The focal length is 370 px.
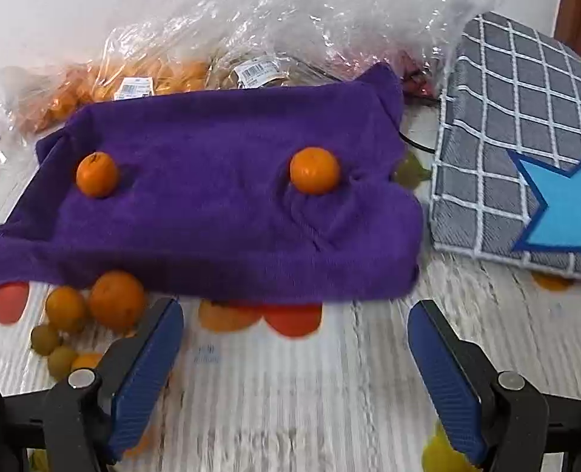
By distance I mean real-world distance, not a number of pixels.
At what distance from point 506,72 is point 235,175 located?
0.30m

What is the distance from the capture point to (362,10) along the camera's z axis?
0.33 meters

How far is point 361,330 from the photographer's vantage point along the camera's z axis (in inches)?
9.13

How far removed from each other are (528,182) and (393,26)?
19.9 cm

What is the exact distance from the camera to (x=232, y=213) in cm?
29.7

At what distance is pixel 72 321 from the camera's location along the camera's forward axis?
0.23m

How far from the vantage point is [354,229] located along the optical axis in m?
0.27

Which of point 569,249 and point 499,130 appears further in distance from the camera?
point 499,130

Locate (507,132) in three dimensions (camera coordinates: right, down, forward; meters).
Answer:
(0.205, -0.094, 0.300)

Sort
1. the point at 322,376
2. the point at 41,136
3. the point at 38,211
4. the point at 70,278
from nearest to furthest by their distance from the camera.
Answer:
1. the point at 322,376
2. the point at 70,278
3. the point at 38,211
4. the point at 41,136

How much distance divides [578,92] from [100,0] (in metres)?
0.63

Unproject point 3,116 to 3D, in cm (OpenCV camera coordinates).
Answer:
(-37.9, -14.7, 36.5)

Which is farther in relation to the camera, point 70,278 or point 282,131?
point 282,131

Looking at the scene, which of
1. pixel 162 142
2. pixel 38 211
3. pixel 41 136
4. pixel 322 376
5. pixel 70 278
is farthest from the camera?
pixel 41 136

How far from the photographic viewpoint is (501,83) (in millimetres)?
315

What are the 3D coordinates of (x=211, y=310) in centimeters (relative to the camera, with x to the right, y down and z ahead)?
(-5.4, 5.1, 24.9)

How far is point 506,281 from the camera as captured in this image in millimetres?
239

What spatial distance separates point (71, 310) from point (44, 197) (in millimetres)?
145

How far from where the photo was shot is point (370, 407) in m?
0.20

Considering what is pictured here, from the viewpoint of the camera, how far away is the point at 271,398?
0.687 ft

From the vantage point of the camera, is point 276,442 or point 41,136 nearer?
point 276,442

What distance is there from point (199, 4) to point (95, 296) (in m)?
0.37

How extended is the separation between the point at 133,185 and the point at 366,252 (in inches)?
8.89
